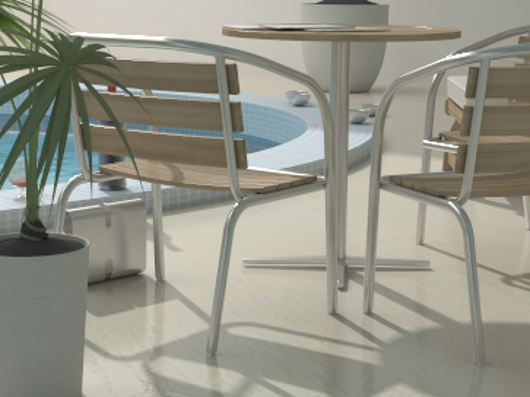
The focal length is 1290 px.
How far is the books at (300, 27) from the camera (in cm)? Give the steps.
Endpoints: (258, 28), (354, 26)
Physical span: about 27.9 cm
Span in pixels = sqrt((354 - 258)^2 + (28 - 26)^2) = 96 px
Depth = focal length * physical span / span in pixels = 1290 * 27.9 / 96 = 374.9 cm
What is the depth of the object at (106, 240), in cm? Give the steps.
Endpoints: (102, 203), (102, 280)
Physical span: about 22.3 cm
Span in pixels = 280 - 203 = 77 px
Depth = focal length * physical span / span in pixels = 1290 * 22.3 / 77 = 373.6 cm
